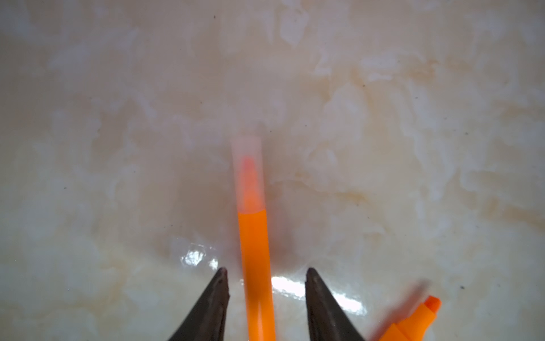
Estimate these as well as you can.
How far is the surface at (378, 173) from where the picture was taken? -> Roughly 10.7 cm
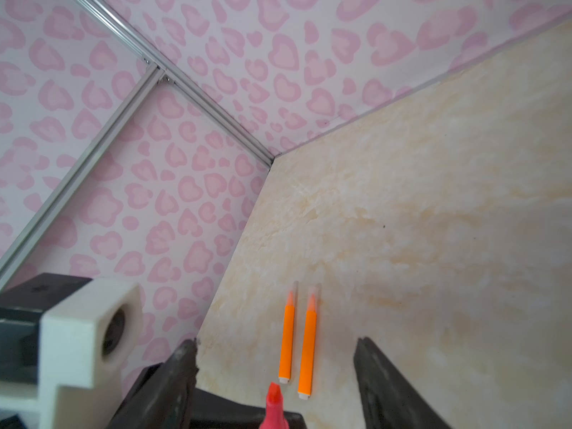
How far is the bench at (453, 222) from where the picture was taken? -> Roughly 28.0 cm
